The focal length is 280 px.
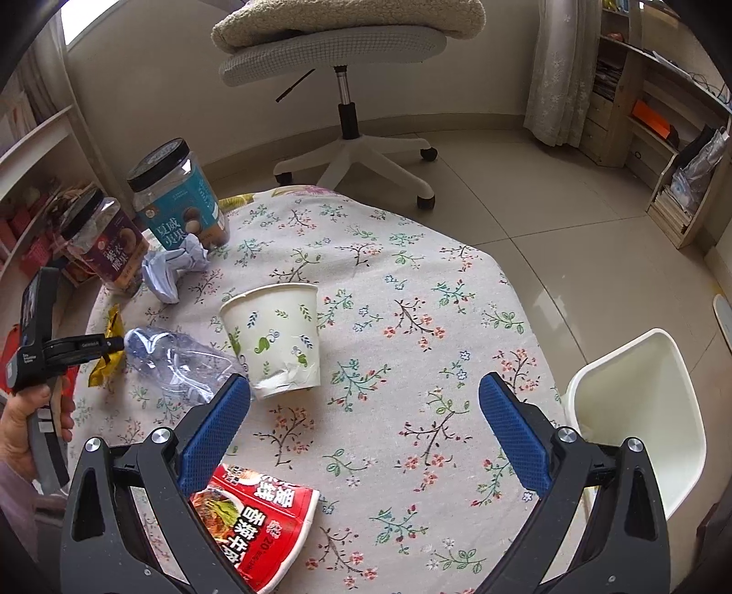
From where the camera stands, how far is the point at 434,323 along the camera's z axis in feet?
0.84

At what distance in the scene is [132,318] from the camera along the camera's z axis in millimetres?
302

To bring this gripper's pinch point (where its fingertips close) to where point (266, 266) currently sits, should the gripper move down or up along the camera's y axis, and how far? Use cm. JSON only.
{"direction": "up", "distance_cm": 7.4}

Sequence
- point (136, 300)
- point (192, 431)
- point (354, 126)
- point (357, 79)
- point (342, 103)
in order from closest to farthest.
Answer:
point (192, 431) → point (136, 300) → point (342, 103) → point (354, 126) → point (357, 79)

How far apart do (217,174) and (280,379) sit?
123.8 centimetres

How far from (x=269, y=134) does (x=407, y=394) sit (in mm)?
1188

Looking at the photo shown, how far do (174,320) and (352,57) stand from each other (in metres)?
0.54

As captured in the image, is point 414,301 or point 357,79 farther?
point 357,79

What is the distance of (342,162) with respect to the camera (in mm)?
754

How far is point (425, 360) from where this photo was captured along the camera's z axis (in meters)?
0.24

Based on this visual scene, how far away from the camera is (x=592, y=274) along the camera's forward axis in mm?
581

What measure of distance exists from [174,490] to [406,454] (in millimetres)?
183

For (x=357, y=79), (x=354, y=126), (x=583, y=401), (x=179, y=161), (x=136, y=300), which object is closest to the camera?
(x=583, y=401)

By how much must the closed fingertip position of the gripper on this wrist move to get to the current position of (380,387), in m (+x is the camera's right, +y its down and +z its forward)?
(0.011, 0.037, 0.099)

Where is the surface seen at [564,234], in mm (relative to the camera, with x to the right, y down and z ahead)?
(589, -193, 672)

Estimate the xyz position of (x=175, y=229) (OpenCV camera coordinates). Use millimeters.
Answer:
(-249, -91, 300)

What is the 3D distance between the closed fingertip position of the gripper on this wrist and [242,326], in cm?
11.9

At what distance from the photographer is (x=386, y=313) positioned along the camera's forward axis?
26.9cm

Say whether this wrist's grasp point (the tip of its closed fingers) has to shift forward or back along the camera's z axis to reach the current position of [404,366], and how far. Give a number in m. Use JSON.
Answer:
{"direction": "forward", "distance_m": 0.107}

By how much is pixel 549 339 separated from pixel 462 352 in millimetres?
406

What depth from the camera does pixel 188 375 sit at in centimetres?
20.4

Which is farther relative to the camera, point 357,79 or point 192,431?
point 357,79

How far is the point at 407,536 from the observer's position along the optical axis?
0.499ft

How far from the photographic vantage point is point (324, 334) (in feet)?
0.87

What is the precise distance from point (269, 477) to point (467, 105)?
4.771 ft

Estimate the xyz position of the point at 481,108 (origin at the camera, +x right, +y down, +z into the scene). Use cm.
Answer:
(55.1, -91.1, 104.5)
